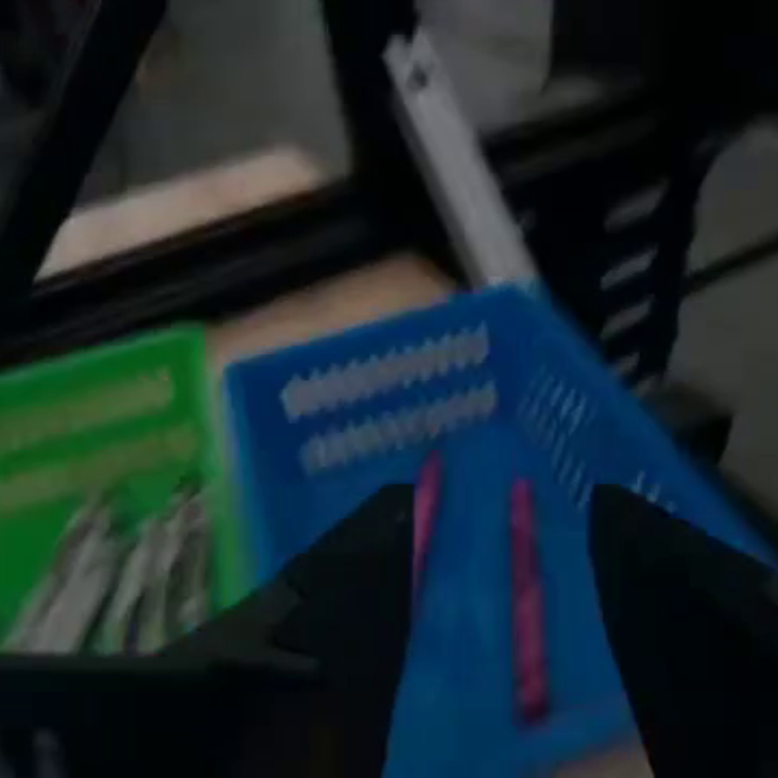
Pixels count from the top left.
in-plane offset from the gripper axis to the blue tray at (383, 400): Left 0.035 m / down 0.034 m.
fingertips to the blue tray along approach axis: 0.143 m.
